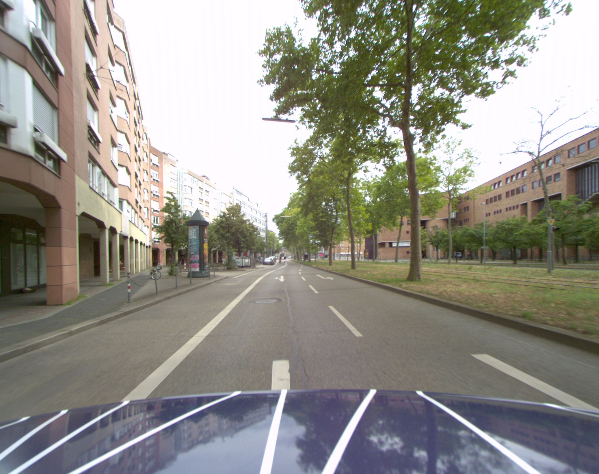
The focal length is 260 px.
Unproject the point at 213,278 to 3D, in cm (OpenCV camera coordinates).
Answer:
(-692, 327, 2022)

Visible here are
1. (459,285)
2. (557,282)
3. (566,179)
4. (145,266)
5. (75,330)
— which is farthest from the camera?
(566,179)

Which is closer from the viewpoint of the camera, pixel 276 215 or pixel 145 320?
pixel 145 320

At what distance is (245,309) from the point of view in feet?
27.1

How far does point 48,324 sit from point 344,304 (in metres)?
8.21

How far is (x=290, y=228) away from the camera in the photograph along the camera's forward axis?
54.0 m

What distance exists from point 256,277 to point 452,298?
50.0ft

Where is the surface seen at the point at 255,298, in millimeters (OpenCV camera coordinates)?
(-1850, 2544, 10653)

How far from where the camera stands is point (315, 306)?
8.62m

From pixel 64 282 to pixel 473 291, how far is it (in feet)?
47.0

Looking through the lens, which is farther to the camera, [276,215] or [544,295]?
[276,215]

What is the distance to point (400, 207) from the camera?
3805 centimetres

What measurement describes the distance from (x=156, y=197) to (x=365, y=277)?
141 ft

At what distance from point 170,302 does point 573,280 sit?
19.6 m

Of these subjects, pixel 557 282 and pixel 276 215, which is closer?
pixel 557 282

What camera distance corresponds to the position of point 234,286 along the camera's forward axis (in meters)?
15.5

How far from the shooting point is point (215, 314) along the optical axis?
7.70 meters

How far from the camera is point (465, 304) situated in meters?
7.44

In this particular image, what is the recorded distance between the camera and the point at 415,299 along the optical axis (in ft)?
28.9

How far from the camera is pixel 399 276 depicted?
16.8 m

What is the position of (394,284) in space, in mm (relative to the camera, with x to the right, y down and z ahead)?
(4325, 2216, 12196)

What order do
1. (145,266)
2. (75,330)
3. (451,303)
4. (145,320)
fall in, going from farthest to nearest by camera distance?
1. (145,266)
2. (451,303)
3. (145,320)
4. (75,330)

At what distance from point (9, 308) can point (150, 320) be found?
16.9 ft
